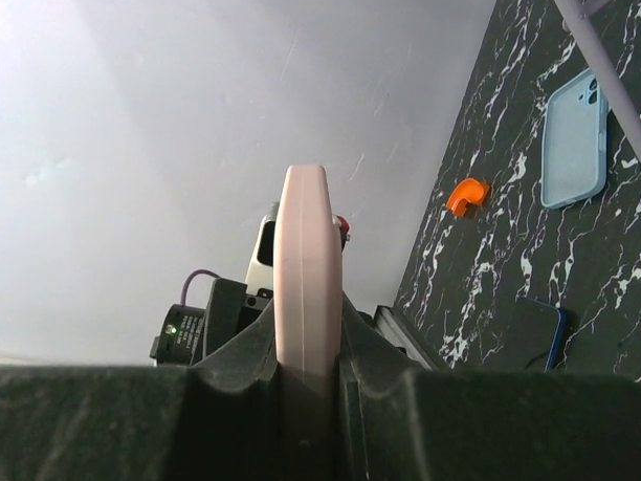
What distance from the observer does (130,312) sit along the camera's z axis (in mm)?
809

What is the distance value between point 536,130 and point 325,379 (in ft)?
1.813

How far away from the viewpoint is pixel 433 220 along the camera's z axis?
0.752 m

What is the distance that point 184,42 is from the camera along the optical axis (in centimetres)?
70.9

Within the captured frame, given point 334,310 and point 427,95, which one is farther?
point 427,95

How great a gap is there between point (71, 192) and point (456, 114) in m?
0.724

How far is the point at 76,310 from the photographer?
793mm

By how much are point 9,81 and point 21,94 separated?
2.6cm

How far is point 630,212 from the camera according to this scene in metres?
0.374

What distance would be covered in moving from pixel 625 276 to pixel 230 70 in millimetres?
657

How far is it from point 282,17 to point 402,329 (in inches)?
23.67

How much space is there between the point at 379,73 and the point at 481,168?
0.276 m

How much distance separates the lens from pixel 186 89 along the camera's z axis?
72.8 cm

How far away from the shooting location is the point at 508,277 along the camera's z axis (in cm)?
51.3

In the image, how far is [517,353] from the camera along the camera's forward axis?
0.459m

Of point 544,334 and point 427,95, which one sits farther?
point 427,95

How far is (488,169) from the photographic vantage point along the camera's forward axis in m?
0.615

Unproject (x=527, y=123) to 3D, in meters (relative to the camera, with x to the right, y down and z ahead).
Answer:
(0.278, -0.158, 0.553)

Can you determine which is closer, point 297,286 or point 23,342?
point 297,286

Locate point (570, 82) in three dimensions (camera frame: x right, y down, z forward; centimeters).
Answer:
(29.0, -18.4, 47.6)

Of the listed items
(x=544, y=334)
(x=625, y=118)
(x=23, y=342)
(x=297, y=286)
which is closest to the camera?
(x=297, y=286)

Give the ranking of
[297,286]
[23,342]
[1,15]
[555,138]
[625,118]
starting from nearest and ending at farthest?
[297,286], [625,118], [555,138], [1,15], [23,342]

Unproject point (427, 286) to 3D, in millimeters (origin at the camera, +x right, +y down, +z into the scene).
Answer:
(185, 79, 708)
